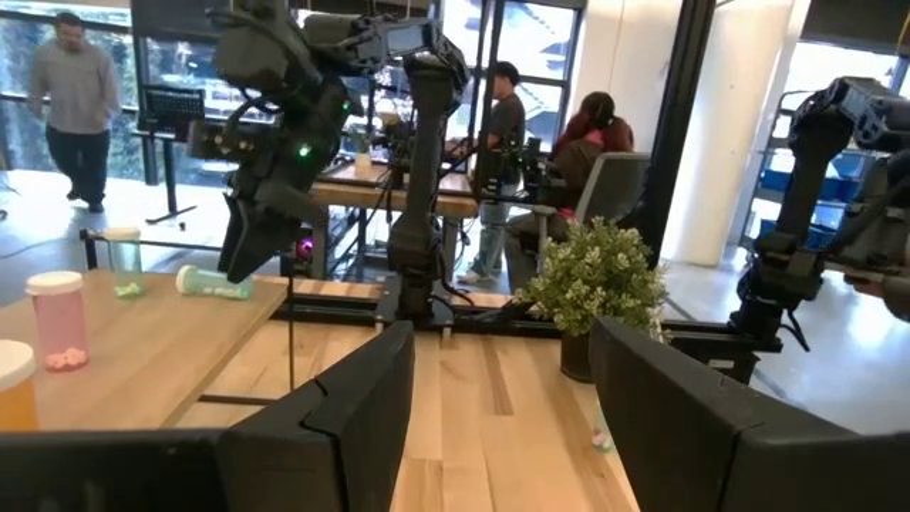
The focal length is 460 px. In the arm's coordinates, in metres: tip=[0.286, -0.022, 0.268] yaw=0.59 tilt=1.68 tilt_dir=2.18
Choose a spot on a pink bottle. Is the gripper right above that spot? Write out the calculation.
Pink bottle: pixel (54, 286)
Where the gripper would land: below the picture
Error right in the picture ≈ -0.260 m
Error up in the picture ≈ 0.171 m
Picture right, in the arm's axes = (cos(yaw), sin(yaw)) = (cos(0.59), sin(0.59)) = (0.831, 0.556)
Picture up, in the arm's axes = (-sin(yaw), cos(yaw)) = (-0.556, 0.831)
Move = error right × picture right + error up × picture up = -0.260 × (0.831, 0.556) + 0.171 × (-0.556, 0.831) = (-0.311, -0.002) m
New position = tip + move = (0.286, -0.022) + (-0.311, -0.002) = (-0.025, -0.024) m
Length of the move = √((-0.311)² + (-0.002)²) = 0.311 m
Lined up (within 0.02 m)? 0.311 ≥ 0.02, so no
